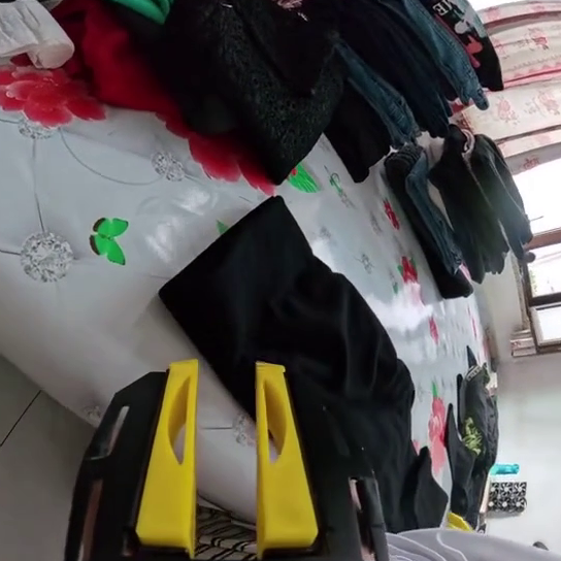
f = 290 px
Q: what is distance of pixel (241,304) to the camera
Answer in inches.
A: 9.4 in.
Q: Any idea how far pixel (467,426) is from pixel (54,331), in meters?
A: 1.377 m.
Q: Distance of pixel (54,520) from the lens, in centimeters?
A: 55.9 cm.
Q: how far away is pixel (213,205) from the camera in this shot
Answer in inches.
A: 12.8 in.
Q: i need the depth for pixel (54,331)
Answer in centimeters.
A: 16.7 cm.
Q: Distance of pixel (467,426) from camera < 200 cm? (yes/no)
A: Yes.
